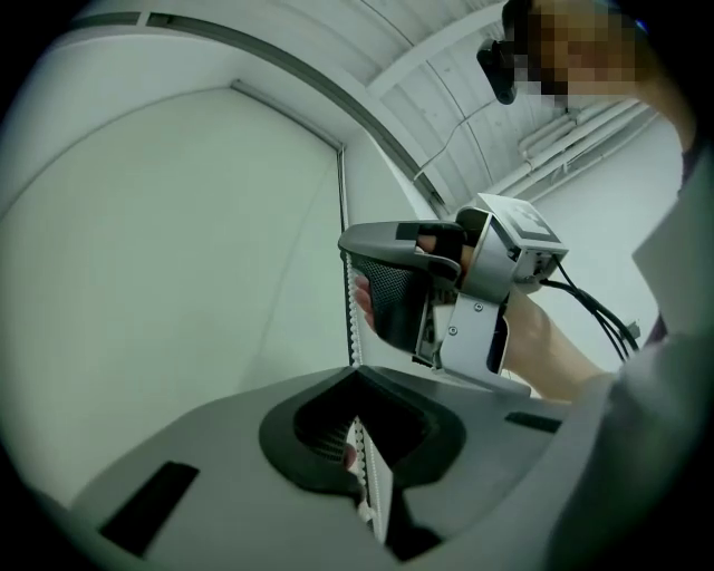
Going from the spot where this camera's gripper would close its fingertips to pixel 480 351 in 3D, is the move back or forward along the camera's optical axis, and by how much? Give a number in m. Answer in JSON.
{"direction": "back", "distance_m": 0.034}

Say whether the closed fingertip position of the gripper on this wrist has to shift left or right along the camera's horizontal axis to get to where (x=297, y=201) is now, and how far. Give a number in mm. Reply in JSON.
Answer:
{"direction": "left", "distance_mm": 189}

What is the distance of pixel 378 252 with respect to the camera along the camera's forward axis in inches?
5.19

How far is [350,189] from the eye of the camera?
648 mm

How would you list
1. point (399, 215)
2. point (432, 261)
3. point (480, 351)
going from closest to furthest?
1. point (480, 351)
2. point (432, 261)
3. point (399, 215)

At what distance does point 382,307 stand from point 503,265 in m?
0.10

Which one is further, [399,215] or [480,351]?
[399,215]

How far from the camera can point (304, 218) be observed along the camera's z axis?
45.4 cm

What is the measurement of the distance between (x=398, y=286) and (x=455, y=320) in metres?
0.06

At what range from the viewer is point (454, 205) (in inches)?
61.27

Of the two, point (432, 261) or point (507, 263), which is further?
point (432, 261)

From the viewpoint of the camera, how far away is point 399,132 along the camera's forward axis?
0.99 meters

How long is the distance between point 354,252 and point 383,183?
0.46 meters

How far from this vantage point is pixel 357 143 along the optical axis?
0.80 meters

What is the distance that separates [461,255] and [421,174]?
1.77 meters

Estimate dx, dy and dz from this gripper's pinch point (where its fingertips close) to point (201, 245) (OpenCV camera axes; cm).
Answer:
(-28.7, -12.4, 12.5)

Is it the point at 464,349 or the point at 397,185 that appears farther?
the point at 397,185

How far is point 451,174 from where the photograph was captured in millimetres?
1423

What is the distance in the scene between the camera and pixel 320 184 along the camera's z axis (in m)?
0.60

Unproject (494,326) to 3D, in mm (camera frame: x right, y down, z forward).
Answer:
(79, 24, 79)

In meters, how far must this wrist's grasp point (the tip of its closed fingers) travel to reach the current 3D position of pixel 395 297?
0.06

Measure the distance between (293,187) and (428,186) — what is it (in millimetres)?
1587

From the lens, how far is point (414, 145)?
1.07 metres

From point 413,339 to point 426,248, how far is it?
0.08 metres

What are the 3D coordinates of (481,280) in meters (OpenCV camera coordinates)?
(0.073, -0.003, 0.086)

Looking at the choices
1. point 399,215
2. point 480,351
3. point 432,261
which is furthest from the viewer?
point 399,215

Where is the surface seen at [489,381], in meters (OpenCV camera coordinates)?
(0.070, 0.051, 0.068)
